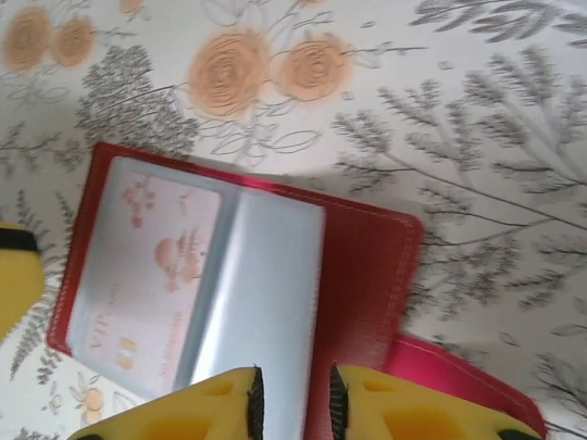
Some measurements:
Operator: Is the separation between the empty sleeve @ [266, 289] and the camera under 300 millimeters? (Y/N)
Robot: Y
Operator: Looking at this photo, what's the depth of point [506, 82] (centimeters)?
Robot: 14.7 centimeters
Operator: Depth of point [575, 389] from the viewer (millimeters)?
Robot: 129 millimeters
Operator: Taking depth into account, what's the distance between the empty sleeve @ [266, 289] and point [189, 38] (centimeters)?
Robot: 12.7 centimeters
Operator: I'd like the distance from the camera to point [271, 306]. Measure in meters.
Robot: 0.157 meters
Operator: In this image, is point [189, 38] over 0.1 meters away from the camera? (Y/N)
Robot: Y
